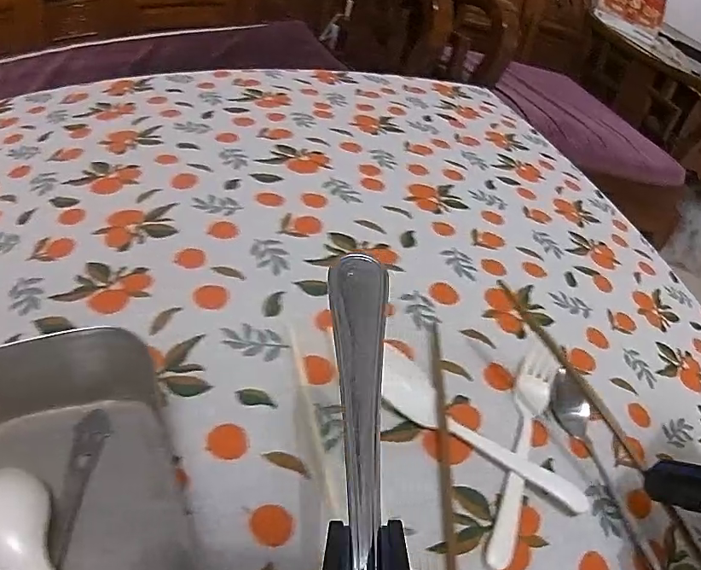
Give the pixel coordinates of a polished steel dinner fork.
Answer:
[361,441]

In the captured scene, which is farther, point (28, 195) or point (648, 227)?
point (648, 227)

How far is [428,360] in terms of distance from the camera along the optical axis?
31.5 centimetres

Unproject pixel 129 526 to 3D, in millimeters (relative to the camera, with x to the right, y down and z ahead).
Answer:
(-102, 104, 203)

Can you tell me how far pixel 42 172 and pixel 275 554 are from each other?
374mm

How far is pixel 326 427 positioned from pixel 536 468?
0.117 meters

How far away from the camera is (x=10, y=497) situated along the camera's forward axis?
0.181 m

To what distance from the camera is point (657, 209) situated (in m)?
1.123

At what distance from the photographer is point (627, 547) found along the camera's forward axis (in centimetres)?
24.2

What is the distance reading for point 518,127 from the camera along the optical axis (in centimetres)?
65.4

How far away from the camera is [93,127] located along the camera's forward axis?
18.13 inches

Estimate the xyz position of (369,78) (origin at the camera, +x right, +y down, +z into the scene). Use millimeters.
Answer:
(23, -280, 666)

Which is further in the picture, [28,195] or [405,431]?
[28,195]

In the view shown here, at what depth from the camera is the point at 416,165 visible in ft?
1.631

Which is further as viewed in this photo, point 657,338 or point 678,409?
point 657,338

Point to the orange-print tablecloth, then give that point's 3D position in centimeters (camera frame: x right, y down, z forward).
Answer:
(214, 211), at (-10.1, -5.8, 38.5)

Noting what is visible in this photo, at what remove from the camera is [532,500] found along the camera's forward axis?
0.839ft

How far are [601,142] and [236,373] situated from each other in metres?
0.973

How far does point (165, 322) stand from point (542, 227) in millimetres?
344
